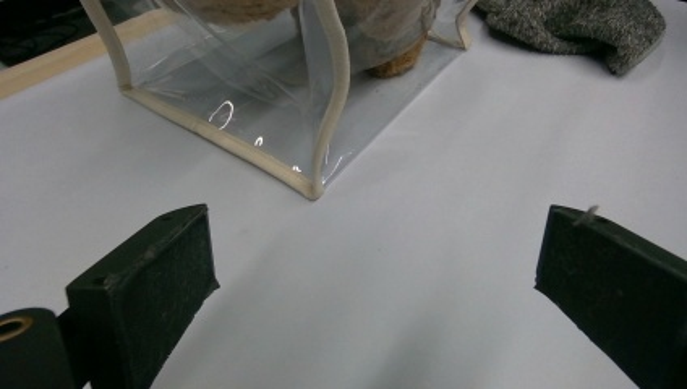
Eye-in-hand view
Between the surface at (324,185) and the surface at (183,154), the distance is 11 cm.
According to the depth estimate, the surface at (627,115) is 29 cm from the camera.
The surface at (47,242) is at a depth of 21 cm.
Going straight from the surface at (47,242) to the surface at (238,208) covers 11 cm.
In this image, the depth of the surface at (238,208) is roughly 23 cm.
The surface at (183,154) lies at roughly 25 cm from the camera.
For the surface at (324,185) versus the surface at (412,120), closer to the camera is the surface at (324,185).
